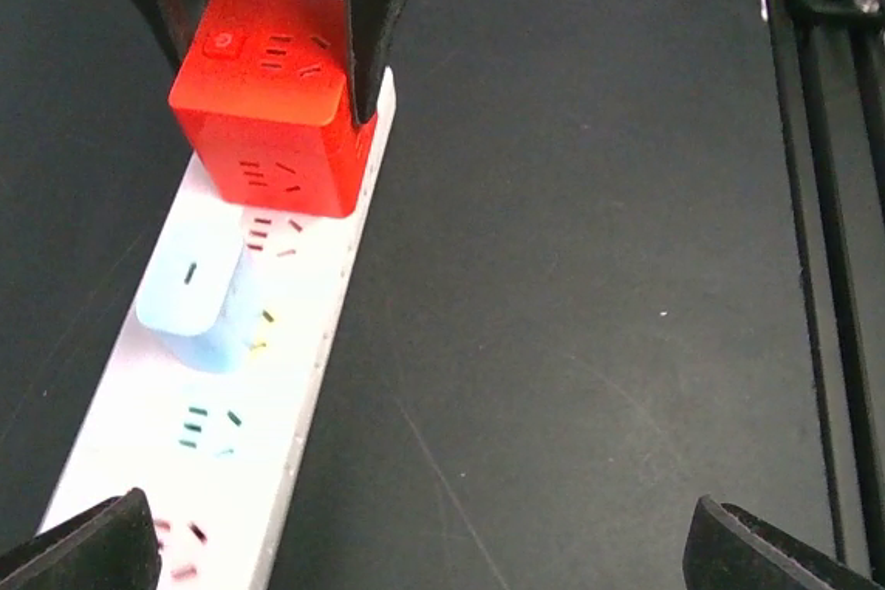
Does the red cube plug near (260, 89) lie closer than 40 cm to the tips of the claw?
Options: Yes | No
Yes
distance from fingertips to the light blue plug near (198, 299)?
Options: 12.9 cm | 6.3 cm
12.9 cm
